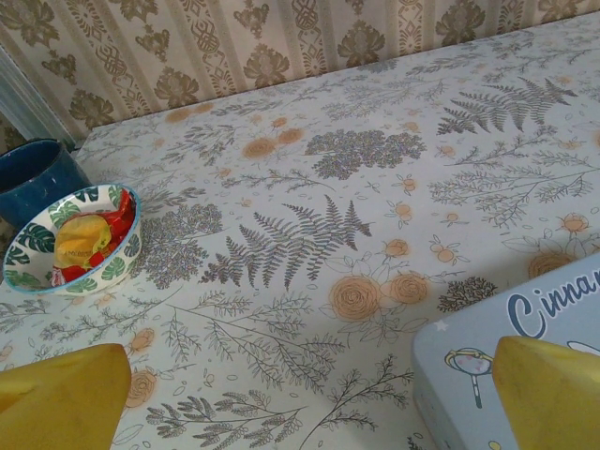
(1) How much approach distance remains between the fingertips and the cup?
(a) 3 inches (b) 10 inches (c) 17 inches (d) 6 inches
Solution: b
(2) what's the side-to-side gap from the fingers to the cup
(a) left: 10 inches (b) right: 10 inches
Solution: a
